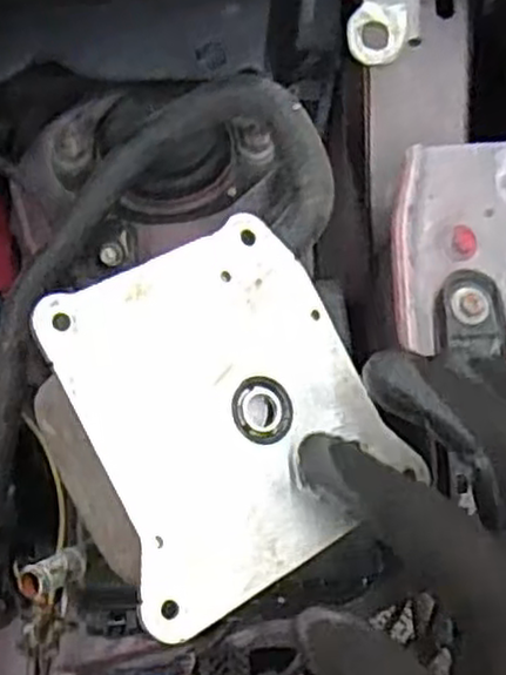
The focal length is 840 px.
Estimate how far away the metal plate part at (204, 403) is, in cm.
30.6
